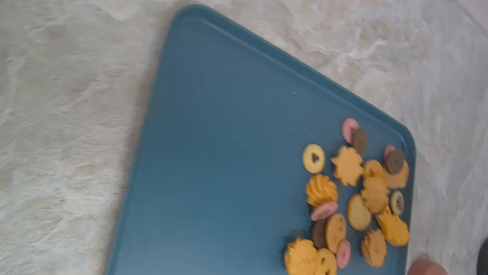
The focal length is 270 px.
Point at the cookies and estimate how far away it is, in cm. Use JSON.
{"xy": [352, 201], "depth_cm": 32.2}
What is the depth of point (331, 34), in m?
0.33
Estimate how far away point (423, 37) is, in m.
0.43
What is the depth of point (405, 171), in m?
0.36
